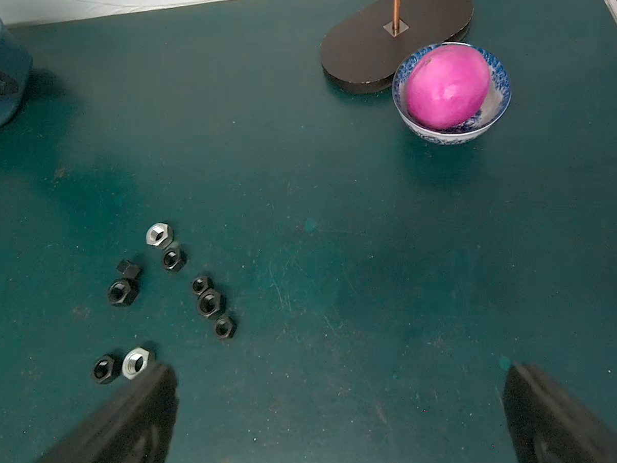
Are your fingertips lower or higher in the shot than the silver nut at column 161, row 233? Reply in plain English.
In the shot, the fingertips appear lower than the silver nut at column 161, row 233.
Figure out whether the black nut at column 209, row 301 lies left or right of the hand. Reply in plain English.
For the black nut at column 209, row 301, it's left.
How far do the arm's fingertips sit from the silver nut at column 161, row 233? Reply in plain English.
The silver nut at column 161, row 233 is 347 millimeters away.
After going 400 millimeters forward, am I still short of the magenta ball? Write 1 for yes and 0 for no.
0
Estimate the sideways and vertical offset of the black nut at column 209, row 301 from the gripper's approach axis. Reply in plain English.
It's 124 millimeters left and 157 millimeters down.
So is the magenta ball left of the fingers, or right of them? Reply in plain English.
Pretty sure it's right.
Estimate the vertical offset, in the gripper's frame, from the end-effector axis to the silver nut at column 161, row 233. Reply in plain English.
Shift 125 millimeters down.
